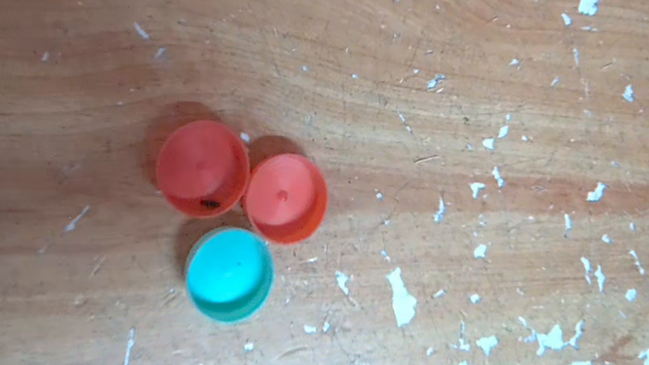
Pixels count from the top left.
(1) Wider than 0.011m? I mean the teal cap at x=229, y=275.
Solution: Yes.
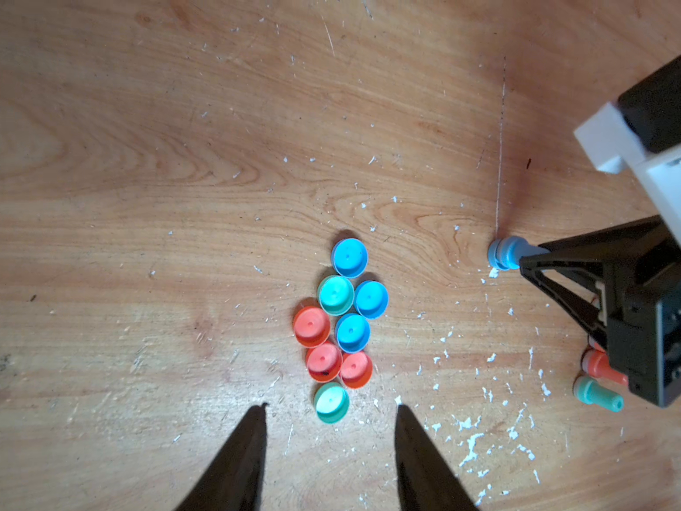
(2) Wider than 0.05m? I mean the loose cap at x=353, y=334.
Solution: No.
